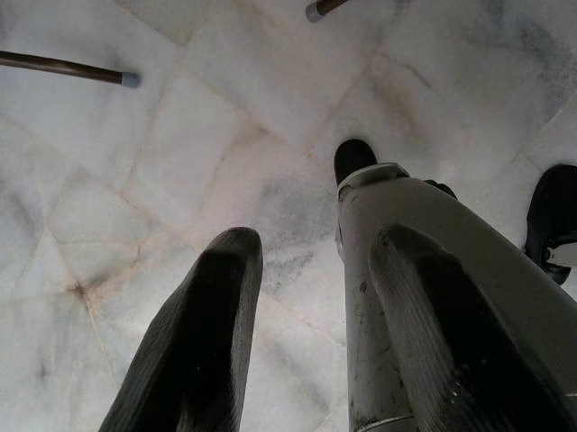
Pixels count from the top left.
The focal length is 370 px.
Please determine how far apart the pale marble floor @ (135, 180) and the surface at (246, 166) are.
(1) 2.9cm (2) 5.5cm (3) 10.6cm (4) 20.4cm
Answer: (4) 20.4cm
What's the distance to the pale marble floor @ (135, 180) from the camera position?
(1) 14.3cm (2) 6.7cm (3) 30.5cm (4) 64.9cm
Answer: (4) 64.9cm
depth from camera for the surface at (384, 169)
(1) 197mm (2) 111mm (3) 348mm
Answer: (3) 348mm
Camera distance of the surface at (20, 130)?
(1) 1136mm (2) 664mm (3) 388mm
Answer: (2) 664mm
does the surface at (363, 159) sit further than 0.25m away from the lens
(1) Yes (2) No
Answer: (1) Yes
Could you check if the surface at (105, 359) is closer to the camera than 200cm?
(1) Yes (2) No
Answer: (1) Yes
